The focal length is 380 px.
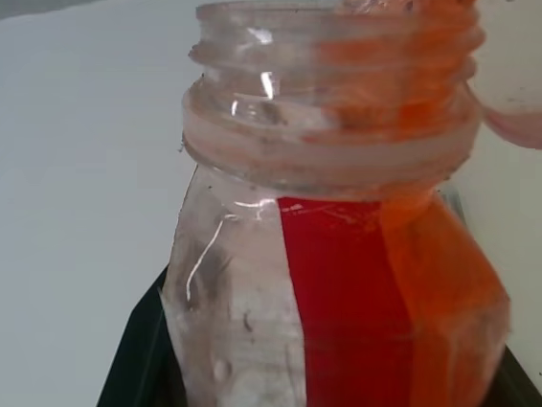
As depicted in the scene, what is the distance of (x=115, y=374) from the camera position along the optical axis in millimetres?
62

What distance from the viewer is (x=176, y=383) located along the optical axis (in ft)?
0.210

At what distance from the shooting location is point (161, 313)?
6.8 cm

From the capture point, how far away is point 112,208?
51.8 centimetres

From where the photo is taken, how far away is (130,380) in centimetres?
5.9
